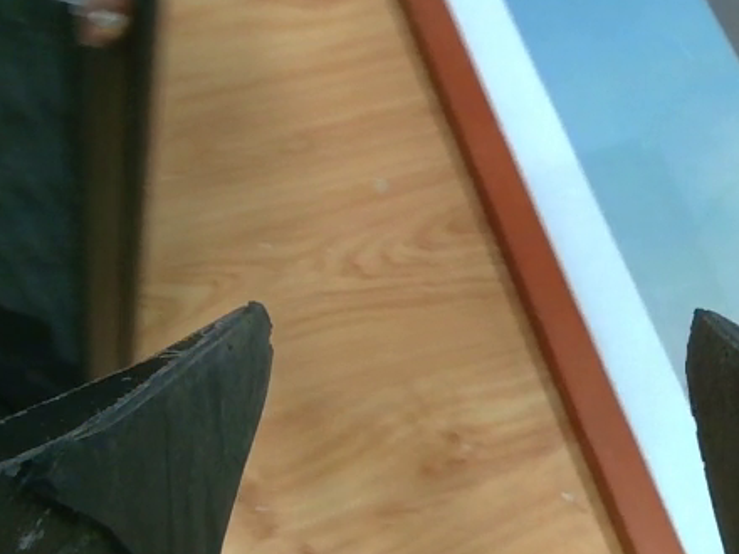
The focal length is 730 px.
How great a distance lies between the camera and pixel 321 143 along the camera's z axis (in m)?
0.38

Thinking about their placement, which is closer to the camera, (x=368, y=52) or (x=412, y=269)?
(x=412, y=269)

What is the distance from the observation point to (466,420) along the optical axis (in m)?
0.34

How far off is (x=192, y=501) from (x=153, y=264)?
0.838 ft

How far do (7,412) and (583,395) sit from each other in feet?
0.77

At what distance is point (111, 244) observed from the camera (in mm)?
224

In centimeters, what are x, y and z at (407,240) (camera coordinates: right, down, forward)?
(2.0, -1.8, 36.2)

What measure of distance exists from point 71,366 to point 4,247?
0.168ft

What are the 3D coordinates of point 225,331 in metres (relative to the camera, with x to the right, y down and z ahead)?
(-0.024, 0.009, 0.130)

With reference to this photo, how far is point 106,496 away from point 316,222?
0.916 feet

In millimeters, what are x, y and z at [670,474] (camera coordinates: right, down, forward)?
(137, 90, 317)

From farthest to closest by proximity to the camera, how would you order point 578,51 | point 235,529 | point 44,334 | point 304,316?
point 578,51 > point 304,316 > point 235,529 > point 44,334

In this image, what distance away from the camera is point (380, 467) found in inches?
12.98

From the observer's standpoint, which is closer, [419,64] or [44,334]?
[44,334]

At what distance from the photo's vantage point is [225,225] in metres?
0.36

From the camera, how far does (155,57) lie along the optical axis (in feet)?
0.59

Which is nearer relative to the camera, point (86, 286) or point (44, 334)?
point (86, 286)

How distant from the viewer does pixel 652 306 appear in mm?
341

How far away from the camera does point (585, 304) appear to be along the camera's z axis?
34.0 centimetres

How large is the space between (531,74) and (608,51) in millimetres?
50

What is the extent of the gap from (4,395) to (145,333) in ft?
0.21

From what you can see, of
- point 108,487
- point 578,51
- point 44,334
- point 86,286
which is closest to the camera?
point 108,487

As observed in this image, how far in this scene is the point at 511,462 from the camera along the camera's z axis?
330 mm
